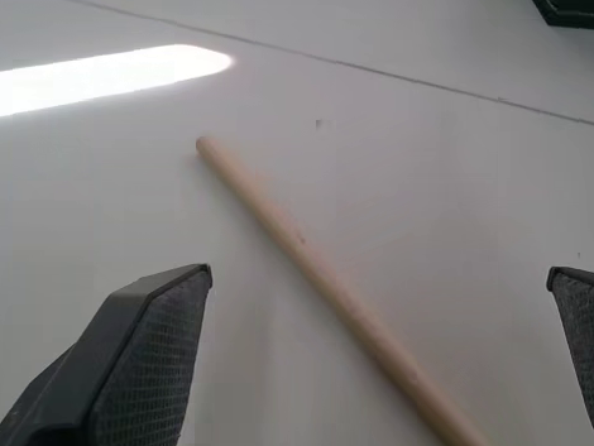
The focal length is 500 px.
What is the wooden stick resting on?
The wooden stick is resting on a flat white surface.
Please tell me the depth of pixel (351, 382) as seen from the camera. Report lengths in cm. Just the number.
13.2
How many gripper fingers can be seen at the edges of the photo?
Two gripper fingers can be seen.
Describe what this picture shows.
A plain, light-brown wooden stick lies on a pale surface between the dark fingers of a gripper, with a bright patch of light at the upper left and part of a dark object in the top right corner.
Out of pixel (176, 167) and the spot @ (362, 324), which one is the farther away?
pixel (176, 167)
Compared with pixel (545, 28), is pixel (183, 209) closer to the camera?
yes
